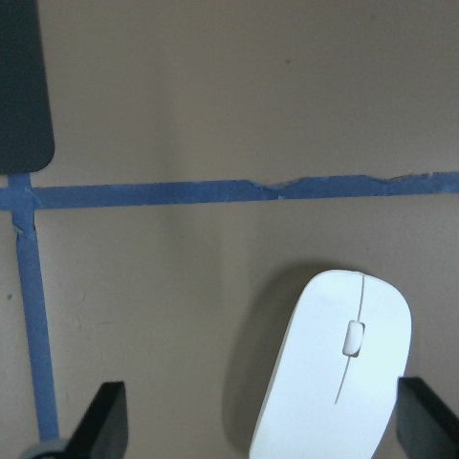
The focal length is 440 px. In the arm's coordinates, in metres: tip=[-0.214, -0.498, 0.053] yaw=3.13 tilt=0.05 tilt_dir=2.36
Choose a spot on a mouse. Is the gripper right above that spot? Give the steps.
Mouse: pixel (329, 402)
Spot straight below the gripper: (247, 337)
Offset right in the image ≈ 0.035 m
Offset up in the image ≈ -0.024 m
Image right, in the arm's axes = (cos(yaw), sin(yaw)) = (cos(3.13), sin(3.13)) = (-1.000, 0.012)
Image up, in the arm's axes = (-sin(yaw), cos(yaw)) = (-0.012, -1.000)
Move = offset right · image right + offset up · image up = 0.035 · (-1.000, 0.012) + (-0.024) · (-0.012, -1.000) = (-0.035, 0.024) m
Goal = tip + move = (-0.214, -0.498) + (-0.035, 0.024) = (-0.249, -0.474) m
Distance to move = √((-0.035)² + 0.024²) = 0.042 m
Lined up (within 0.02 m)? 0.042 ≥ 0.02, so no
